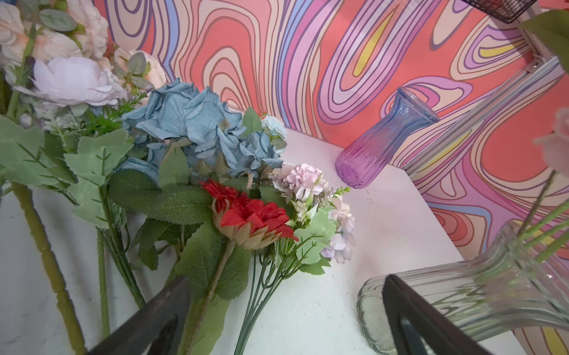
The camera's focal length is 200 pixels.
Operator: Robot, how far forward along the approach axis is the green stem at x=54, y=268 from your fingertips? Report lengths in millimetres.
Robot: 56 millimetres.
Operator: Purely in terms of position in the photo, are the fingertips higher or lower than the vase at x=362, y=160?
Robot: In the photo, the fingertips appear lower than the vase at x=362, y=160.
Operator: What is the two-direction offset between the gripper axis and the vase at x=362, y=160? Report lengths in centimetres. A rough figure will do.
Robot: The alignment correction needed for the vase at x=362, y=160 in the gripper frame is 18 centimetres to the right and 10 centimetres down.
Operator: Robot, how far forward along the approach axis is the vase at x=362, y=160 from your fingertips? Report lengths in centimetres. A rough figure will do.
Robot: I'd say 37 centimetres.
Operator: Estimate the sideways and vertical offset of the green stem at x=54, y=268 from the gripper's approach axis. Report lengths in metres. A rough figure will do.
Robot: It's 0.19 metres to the left and 0.05 metres down.
